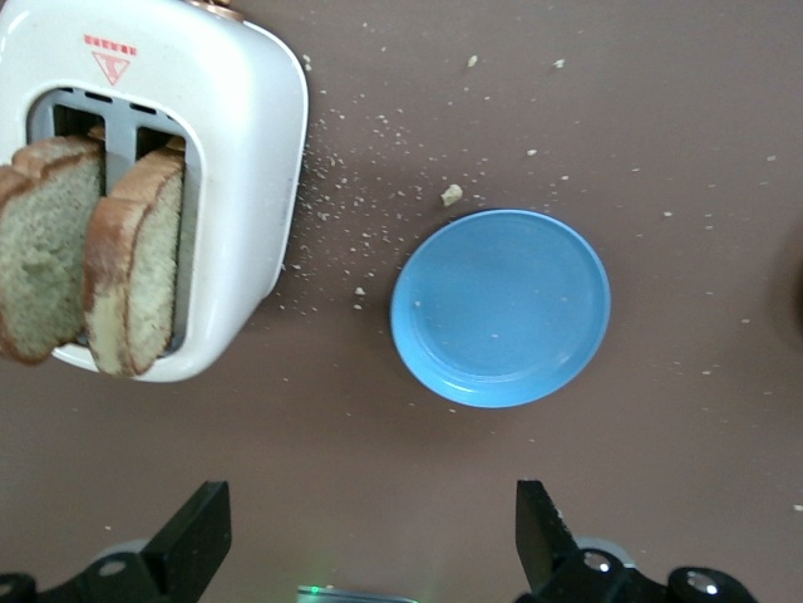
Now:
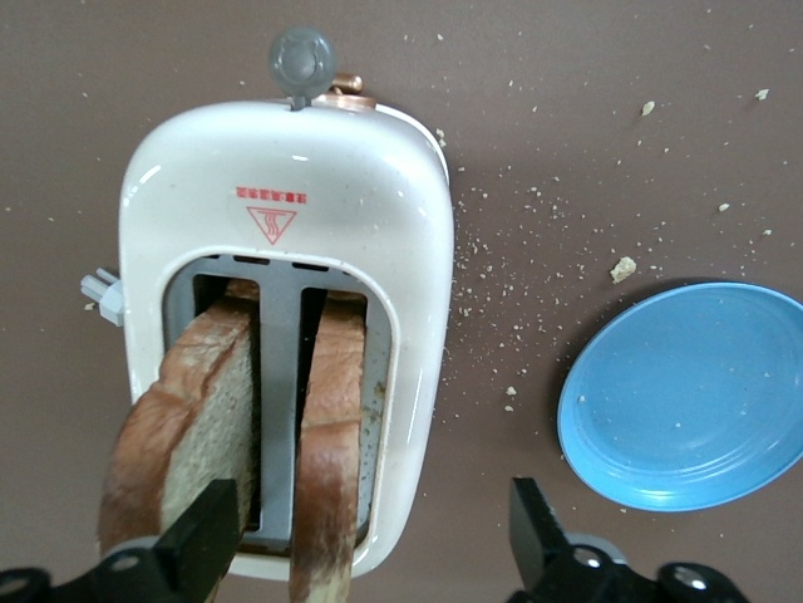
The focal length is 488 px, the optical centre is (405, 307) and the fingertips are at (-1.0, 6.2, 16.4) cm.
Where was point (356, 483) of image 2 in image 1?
[134, 231]
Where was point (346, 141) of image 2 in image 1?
[169, 14]
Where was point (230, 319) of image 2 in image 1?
[81, 143]
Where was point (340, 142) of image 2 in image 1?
[164, 14]
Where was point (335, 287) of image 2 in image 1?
[162, 129]
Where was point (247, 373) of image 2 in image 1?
[95, 191]
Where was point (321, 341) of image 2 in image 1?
[143, 161]
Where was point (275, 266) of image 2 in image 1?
[116, 105]
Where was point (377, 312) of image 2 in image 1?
[191, 150]
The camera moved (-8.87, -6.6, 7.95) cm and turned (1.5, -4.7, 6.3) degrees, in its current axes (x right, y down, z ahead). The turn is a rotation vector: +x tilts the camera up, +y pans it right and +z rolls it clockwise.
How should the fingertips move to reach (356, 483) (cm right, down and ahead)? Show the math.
Match in image 1: (134, 231)
Lens distortion: small
Without the rotation = (134, 231) rotated by (-1.5, 4.7, -6.3) degrees = (179, 274)
Shift in y = 274 − 483 = -209 px
Pixels from centre = 274 − 307 = -33 px
Depth = (focal length × move down − pixels from centre × move ahead) / shift = (488 × (-6.6) − (-33) × 7.95) / (-209) = (-3220.8 − (-262.35)) / (-209) = -2958.45 / (-209) = 14.2 cm
Right of the camera = (x − centre x) × depth / focal length = (356 − 405) × 14.2 / 488 = -1.4 cm
Down from the camera = (y − centre y) × depth / focal length = (483 − 307) × 14.2 / 488 = 5.1 cm
From the fingertips = (right, down, depth) − fingertips = (-1.4, 5.1, 14.2) − (-1.0, 6.2, 16.4) = (-0.4, -1.1, -2.2) cm
Would closing now pinch that exact spot? maybe
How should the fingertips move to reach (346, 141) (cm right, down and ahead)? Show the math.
Match in image 1: (169, 14)
Lens distortion: small
Without the rotation = (169, 14) rotated by (-1.5, 4.7, -6.3) degrees = (191, 65)
Shift in x = 191 − 346 = -155 px
Pixels from centre = 191 − 405 = -214 px
Depth = (focal length × move right − pixels from centre × move ahead) / shift = (488 × (-8.87) − (-214) × 7.95) / (-155) = (-4328.56 − (-1701.3)) / (-155) = -2627.26 / (-155) = 17.0 cm
Right of the camera = (x − centre x) × depth / focal length = (346 − 405) × 17.0 / 488 = -2.1 cm
Down from the camera = (y − centre y) × depth / focal length = (141 − 307) × 17.0 / 488 = -5.8 cm
From the fingertips = (right, down, depth) − fingertips = (-2.1, -5.8, 17.0) − (-1.0, 6.2, 16.4) = (-1.1, -12.0, 0.6) cm
Would closing now pinch that exact spot? no
